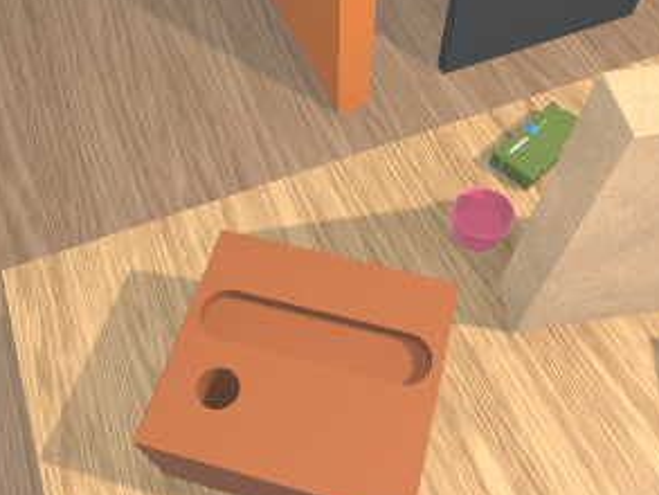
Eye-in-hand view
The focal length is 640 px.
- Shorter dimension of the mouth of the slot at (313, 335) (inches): 1.3
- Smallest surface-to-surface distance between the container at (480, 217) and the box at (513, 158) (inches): 1.3
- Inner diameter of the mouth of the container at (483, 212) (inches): 1.8
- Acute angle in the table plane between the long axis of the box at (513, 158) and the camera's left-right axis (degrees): 44
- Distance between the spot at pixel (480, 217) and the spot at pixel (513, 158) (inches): 2.3
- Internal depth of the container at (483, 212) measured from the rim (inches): 0.8
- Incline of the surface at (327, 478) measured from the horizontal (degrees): 0
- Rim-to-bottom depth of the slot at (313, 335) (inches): 0.4
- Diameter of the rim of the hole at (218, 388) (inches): 1.0
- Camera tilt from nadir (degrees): 32
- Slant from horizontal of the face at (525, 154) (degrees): 0
